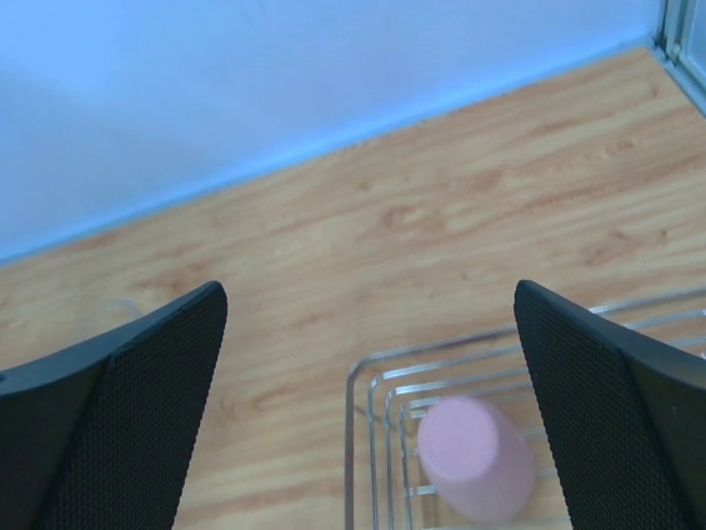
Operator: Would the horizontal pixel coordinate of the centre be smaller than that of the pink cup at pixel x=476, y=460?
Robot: yes
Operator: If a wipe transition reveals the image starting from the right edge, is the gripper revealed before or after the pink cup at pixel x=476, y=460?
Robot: after
